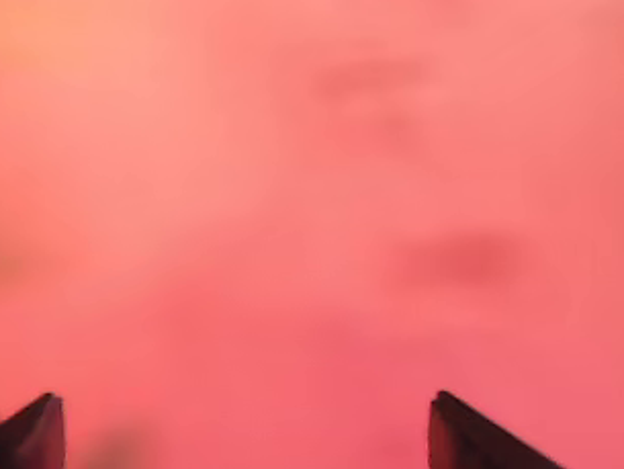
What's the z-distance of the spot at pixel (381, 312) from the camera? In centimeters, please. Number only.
27.1
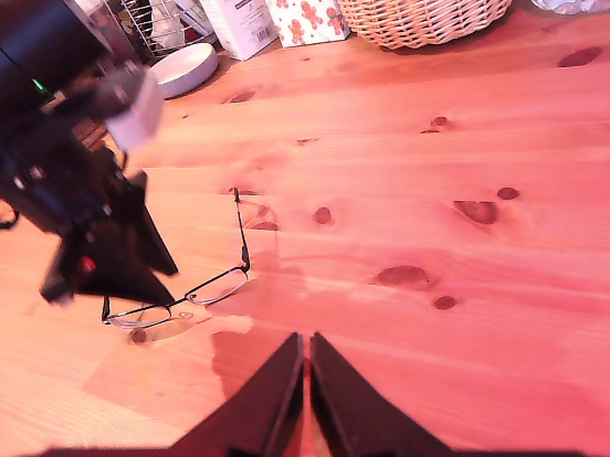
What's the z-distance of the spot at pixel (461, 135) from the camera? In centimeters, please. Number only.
45.5
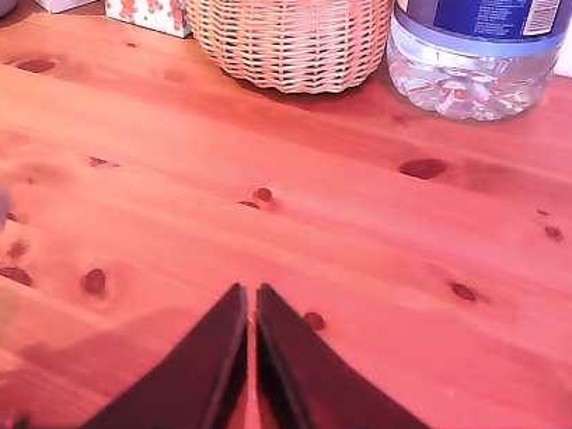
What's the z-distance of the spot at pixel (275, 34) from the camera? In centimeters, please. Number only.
56.1
